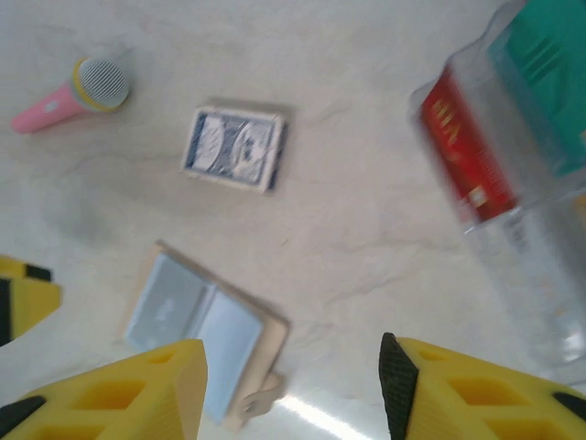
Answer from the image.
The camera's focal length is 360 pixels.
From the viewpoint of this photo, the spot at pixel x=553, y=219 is 187 millimetres away.
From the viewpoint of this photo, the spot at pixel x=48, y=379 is 396 millimetres away.
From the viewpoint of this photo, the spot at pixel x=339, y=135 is 291 millimetres away.
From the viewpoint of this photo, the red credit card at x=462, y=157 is 226 millimetres away.
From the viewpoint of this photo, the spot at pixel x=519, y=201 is 193 millimetres away.
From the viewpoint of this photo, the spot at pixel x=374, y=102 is 282 millimetres away.
